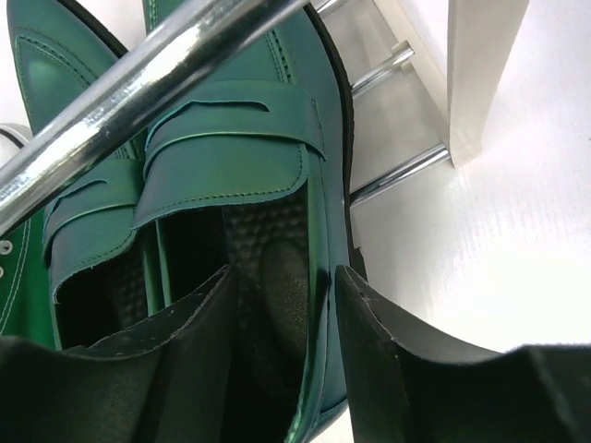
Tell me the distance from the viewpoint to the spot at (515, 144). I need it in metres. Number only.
0.200
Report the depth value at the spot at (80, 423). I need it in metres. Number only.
0.044
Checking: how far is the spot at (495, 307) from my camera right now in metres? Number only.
0.200
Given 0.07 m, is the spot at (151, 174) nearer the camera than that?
No.
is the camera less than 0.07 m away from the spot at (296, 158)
No.
